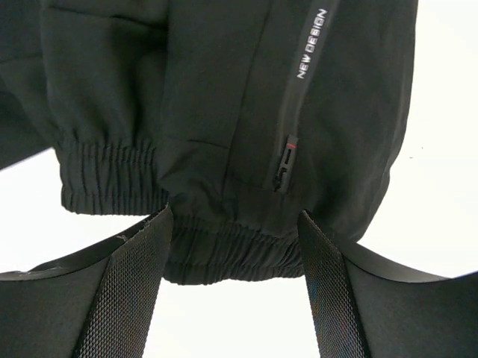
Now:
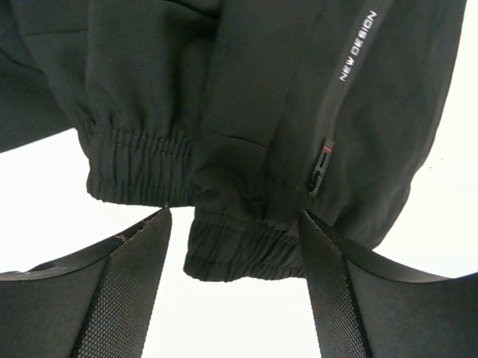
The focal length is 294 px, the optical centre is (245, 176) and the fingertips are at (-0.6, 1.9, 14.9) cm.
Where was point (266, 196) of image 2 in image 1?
[236, 197]
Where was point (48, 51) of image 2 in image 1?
[18, 76]
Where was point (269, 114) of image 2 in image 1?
[228, 117]
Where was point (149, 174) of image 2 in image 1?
[119, 184]
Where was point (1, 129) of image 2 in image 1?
out of view
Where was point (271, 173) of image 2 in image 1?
[236, 173]
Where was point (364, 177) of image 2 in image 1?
[334, 171]
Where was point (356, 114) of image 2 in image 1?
[319, 109]
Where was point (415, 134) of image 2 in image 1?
[382, 124]
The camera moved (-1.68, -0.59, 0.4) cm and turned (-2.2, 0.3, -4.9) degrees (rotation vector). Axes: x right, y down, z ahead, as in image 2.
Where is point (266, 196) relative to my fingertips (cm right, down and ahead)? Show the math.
In image 1: (236, 197)
Lens distortion: small
With the camera's turn undone = (236, 197) rotated by (2.2, -0.3, 4.9) degrees = (233, 185)
Shift in x = 233 - 266 = -33 px
Pixels from centre = 233 - 245 = -12 px
Depth = (focal length * move right - pixels from centre * move ahead) / shift = (294 * (-1.68) - (-12) * 0.4) / (-33) = (-493.92 - (-4.8)) / (-33) = -489.12 / (-33) = 14.8 cm
Right of the camera = (x - centre x) * depth / focal length = (266 - 245) * 14.8 / 294 = 1.1 cm
Down from the camera = (y - centre y) * depth / focal length = (196 - 176) * 14.8 / 294 = 1.0 cm
Offset = (right, down, depth) - fingertips = (1.1, 1.0, 14.8) - (-0.6, 1.9, 14.9) = (1.7, -0.9, -0.1) cm
Would closing now pinch that exact spot? maybe
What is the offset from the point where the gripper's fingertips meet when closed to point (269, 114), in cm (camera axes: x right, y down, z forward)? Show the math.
In image 1: (228, 117)
Lens distortion: small
With the camera's turn undone = (228, 117) rotated by (2.2, -0.3, 4.9) degrees = (232, 104)
Shift in x = 232 - 269 = -37 px
Pixels from centre = 232 - 245 = -13 px
Depth = (focal length * move right - pixels from centre * move ahead) / shift = (294 * (-1.68) - (-13) * 0.4) / (-37) = (-493.92 - (-5.2)) / (-37) = -488.72 / (-37) = 13.2 cm
Right of the camera = (x - centre x) * depth / focal length = (269 - 245) * 13.2 / 294 = 1.1 cm
Down from the camera = (y - centre y) * depth / focal length = (114 - 176) * 13.2 / 294 = -2.8 cm
Offset = (right, down, depth) - fingertips = (1.1, -2.8, 13.2) - (-0.6, 1.9, 14.9) = (1.7, -4.7, -1.7) cm
Would closing now pinch that exact spot? no
